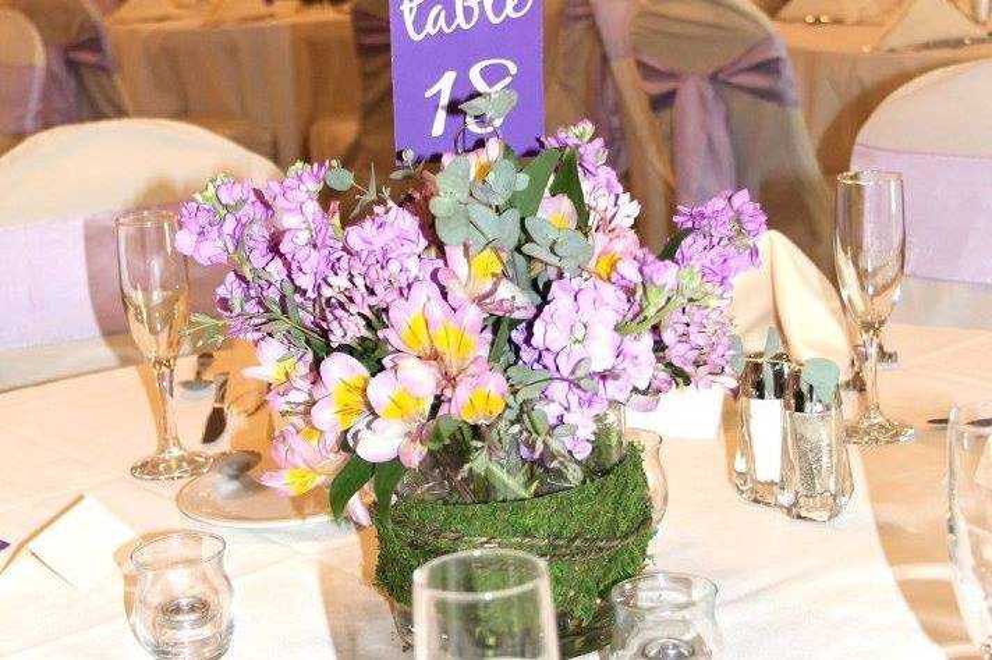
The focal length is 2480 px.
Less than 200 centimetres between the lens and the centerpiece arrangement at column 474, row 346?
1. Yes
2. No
1.
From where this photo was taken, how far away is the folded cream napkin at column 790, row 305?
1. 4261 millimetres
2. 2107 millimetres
2.
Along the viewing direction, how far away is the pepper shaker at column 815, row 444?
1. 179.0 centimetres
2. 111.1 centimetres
1.
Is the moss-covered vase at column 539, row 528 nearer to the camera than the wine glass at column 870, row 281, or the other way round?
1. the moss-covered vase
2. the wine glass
1.
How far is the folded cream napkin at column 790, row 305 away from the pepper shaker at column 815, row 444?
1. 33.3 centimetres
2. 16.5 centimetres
1.
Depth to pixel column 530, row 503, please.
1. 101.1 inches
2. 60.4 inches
2.
